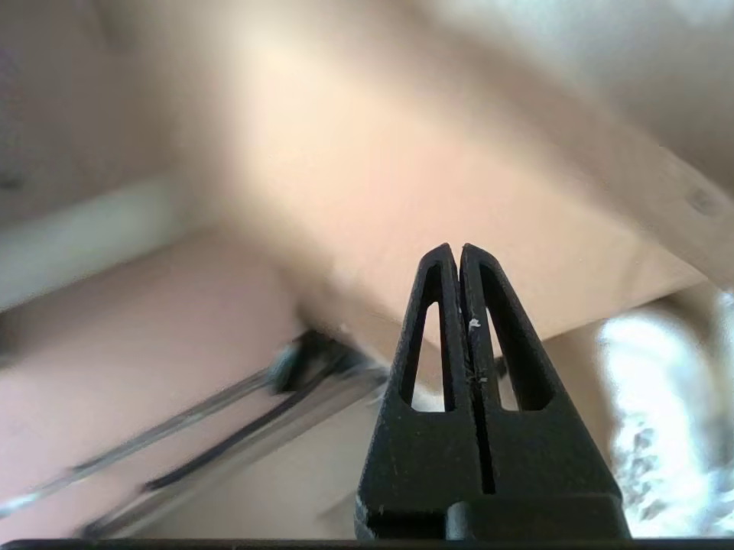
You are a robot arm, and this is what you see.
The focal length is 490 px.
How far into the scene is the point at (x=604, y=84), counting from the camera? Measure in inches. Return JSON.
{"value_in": 13.2}
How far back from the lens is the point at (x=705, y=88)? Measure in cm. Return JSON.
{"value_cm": 27.8}
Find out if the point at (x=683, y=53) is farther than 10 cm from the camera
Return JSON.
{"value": true}
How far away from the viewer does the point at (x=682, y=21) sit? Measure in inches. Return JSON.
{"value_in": 10.8}
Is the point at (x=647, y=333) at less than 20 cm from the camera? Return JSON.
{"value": false}
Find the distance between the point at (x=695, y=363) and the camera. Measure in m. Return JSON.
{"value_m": 0.337}
